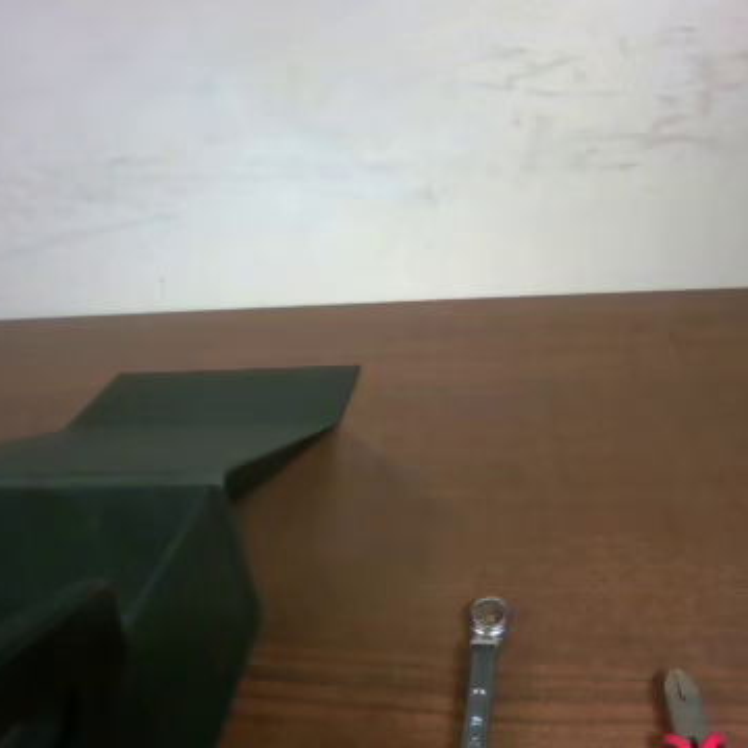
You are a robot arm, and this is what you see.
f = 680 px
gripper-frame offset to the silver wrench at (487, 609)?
Right: 1.9 cm, down: 17.3 cm, forward: 18.1 cm
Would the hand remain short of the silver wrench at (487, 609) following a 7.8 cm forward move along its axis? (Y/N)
Y
